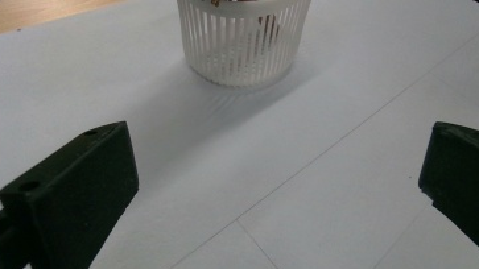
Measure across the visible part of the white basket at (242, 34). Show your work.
Physical span ≈ 11.2 cm
Edge pixels: (184, 43), (298, 43)
Span in the image = 298 − 184 = 114 px
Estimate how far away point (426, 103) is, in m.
0.32
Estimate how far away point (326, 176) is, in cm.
24.9
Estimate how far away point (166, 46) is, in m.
0.31
